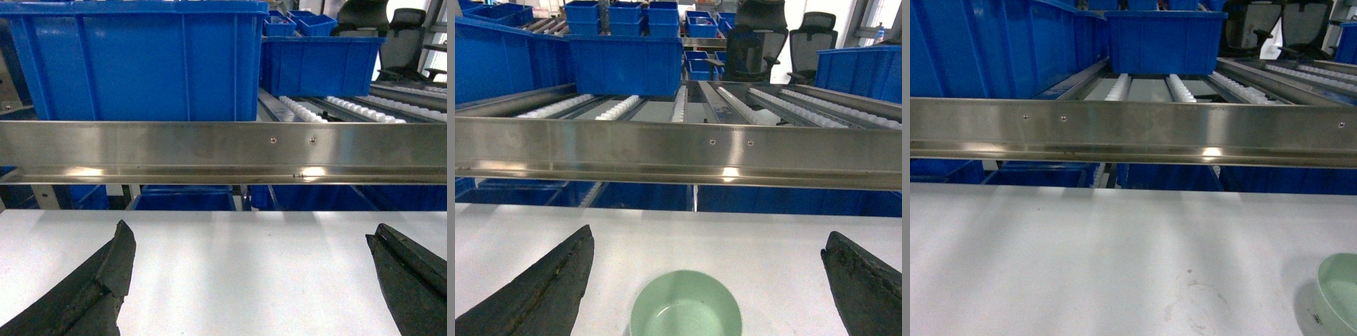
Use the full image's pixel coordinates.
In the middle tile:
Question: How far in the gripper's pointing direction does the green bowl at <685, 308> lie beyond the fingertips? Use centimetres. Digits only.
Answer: 14.3

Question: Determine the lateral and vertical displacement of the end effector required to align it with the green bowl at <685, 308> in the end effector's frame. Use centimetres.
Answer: left: 1.0 / down: 25.6

